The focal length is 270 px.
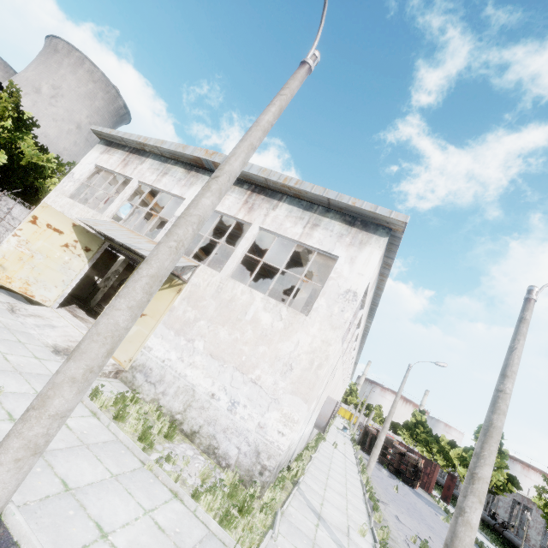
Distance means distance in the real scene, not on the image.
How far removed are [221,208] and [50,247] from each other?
7910mm

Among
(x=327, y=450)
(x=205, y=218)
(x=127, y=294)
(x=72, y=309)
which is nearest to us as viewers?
(x=127, y=294)

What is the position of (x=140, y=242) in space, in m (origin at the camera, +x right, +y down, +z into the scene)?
(-5.77, -1.35, 11.88)

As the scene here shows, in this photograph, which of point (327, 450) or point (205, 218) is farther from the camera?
point (327, 450)

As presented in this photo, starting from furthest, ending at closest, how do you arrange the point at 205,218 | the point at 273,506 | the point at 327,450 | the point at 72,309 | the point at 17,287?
the point at 327,450 > the point at 72,309 > the point at 17,287 > the point at 273,506 > the point at 205,218

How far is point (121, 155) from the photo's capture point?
16.4 metres

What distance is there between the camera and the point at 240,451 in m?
8.42

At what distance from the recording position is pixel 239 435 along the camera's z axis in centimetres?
862

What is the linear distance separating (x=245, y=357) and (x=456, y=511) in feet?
21.9

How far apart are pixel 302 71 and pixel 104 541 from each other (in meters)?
8.53

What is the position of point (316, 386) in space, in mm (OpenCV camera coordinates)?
(1392, 3698, 9000)

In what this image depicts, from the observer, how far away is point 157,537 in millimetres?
4680

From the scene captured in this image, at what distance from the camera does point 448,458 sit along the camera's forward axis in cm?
3644

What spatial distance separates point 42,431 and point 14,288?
39.6 feet

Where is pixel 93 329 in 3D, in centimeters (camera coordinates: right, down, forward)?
(-240, 74, 365)

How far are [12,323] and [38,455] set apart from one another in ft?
29.3

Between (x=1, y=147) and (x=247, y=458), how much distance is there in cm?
2276

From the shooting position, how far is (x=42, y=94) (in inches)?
2618

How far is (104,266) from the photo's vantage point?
2091 cm

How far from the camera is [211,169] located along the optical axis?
1427cm

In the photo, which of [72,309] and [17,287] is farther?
[72,309]

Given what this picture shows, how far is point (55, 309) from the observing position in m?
12.8

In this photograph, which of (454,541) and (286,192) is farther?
(286,192)
